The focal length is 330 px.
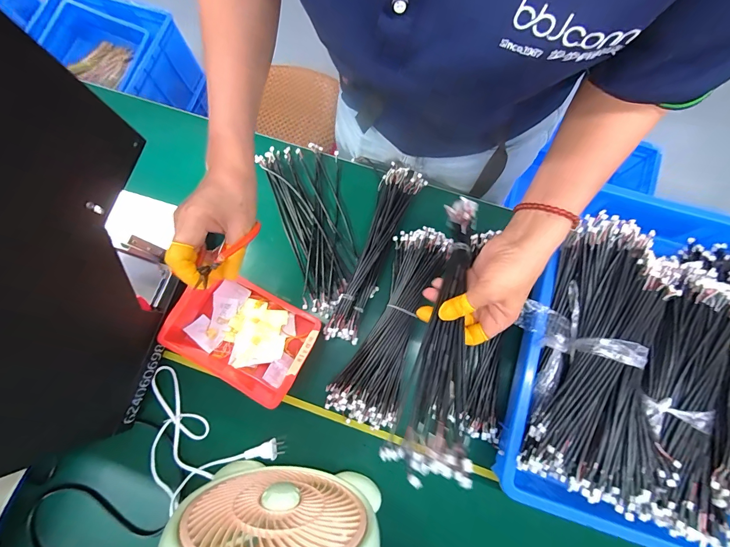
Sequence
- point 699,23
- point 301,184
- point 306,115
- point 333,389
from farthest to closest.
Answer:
1. point 306,115
2. point 301,184
3. point 333,389
4. point 699,23

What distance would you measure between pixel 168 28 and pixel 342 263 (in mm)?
1046

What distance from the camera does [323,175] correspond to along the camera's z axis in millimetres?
558

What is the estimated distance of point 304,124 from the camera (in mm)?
869

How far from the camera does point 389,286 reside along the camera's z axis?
20.30 inches

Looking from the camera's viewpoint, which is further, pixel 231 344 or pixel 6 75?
pixel 231 344

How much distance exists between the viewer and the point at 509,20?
0.199 m

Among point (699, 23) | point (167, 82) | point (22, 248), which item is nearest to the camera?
point (699, 23)

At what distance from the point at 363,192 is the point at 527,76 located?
1.106 ft

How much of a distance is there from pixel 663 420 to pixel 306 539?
16.46 inches

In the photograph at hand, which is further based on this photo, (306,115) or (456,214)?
(306,115)

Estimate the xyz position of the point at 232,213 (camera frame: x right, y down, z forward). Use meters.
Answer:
(-0.122, -0.055, 0.304)

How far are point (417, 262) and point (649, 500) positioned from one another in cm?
37.3

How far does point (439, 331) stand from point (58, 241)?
0.384 meters

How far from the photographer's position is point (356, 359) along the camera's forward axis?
1.601ft

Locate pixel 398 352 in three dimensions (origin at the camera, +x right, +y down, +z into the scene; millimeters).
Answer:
(47, 113, 472)

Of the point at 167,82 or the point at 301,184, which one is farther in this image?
the point at 167,82

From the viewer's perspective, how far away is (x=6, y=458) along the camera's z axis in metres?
0.325

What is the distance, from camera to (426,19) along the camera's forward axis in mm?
218

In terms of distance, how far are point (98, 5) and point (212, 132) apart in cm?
124.3

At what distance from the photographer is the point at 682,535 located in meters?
0.356

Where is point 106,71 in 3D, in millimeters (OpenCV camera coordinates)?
(-816, -636, 1040)

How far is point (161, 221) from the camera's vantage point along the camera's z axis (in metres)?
0.447
